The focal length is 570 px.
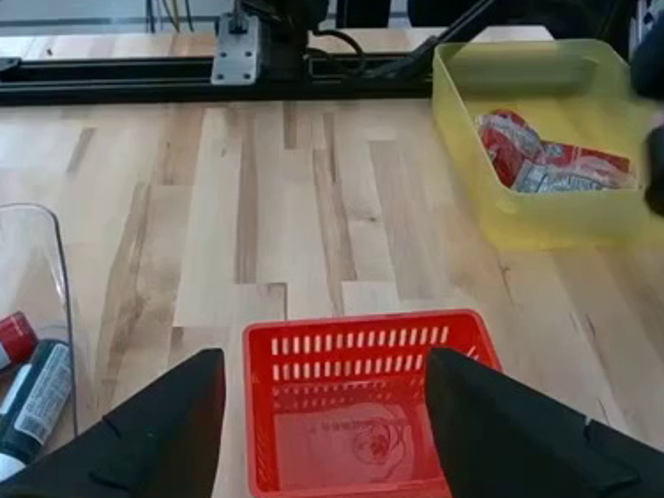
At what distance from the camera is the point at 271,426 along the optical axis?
0.356m

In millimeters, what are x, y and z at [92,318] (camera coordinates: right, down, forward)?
(-185, 54, 423)

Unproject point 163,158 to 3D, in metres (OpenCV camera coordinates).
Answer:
(-0.172, -0.092, 0.571)

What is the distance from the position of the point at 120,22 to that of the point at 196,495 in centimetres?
314.3

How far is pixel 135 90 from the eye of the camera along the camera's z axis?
0.639 m

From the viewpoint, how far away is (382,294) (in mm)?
458

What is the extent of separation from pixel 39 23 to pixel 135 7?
0.485 meters

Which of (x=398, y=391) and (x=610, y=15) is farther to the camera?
(x=610, y=15)

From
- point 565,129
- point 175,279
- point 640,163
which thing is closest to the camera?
point 175,279

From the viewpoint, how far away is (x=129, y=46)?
28.58 inches

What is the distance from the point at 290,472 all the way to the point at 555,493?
0.303m

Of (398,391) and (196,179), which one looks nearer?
(398,391)

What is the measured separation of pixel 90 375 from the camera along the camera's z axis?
0.387 meters

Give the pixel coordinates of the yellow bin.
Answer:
(465, 94)

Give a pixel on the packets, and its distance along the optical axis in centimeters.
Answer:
[553, 156], 56.1 centimeters

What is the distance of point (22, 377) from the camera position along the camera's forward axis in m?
0.340

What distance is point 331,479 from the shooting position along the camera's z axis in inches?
13.63

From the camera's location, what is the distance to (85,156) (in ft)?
1.864

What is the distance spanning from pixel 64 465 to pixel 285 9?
595 mm
